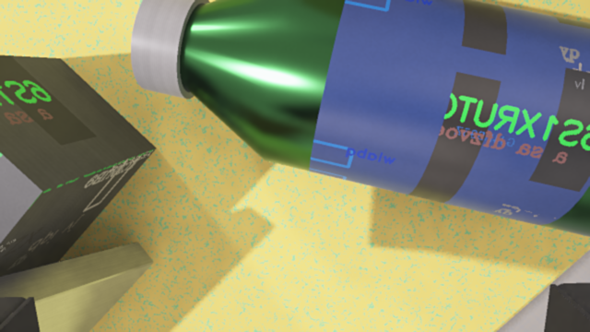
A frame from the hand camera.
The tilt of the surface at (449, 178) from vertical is 53°.
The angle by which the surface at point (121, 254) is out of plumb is 0°.
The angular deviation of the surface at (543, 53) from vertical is 56°.
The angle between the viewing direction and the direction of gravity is 13°.
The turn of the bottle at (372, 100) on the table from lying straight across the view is 12°.
